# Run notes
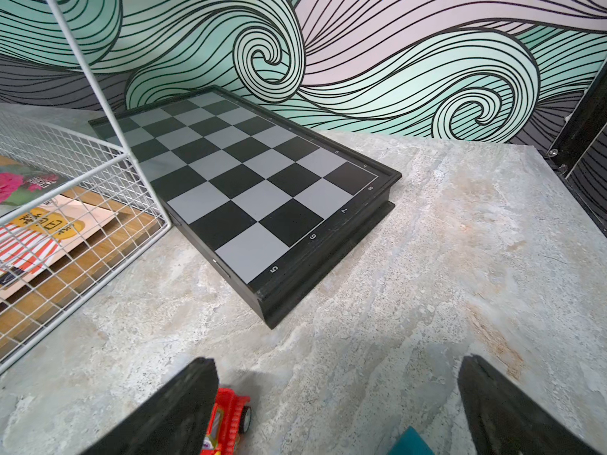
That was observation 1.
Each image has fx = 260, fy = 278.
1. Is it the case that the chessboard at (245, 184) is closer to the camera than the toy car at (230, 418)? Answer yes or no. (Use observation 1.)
No.
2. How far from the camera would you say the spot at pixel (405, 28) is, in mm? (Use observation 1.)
335
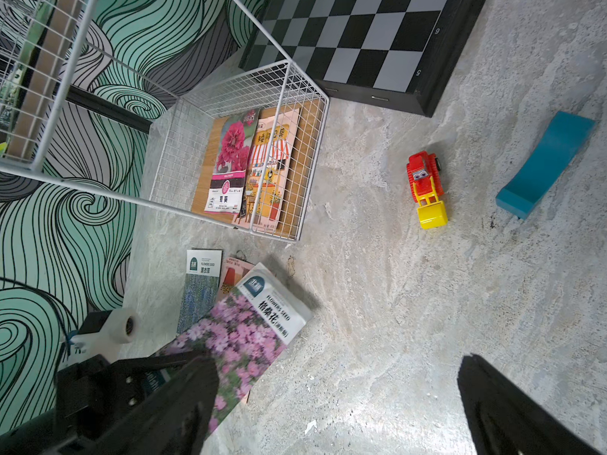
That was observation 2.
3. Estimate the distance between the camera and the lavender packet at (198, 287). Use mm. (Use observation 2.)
489
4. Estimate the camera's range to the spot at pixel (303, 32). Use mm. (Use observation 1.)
368
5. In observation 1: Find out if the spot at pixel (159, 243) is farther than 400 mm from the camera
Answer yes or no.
No.
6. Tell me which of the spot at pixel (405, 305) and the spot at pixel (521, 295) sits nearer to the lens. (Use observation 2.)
spot at pixel (521, 295)
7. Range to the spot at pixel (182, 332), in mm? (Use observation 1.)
209
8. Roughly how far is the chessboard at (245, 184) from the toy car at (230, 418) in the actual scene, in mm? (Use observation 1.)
185
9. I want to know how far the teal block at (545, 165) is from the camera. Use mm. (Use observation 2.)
186
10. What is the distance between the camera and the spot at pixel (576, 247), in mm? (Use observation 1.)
235
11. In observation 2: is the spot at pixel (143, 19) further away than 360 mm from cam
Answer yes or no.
Yes.
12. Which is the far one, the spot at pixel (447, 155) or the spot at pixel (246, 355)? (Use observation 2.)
spot at pixel (246, 355)
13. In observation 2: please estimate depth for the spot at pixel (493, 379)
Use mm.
74
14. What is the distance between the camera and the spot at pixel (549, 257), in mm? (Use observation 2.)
184
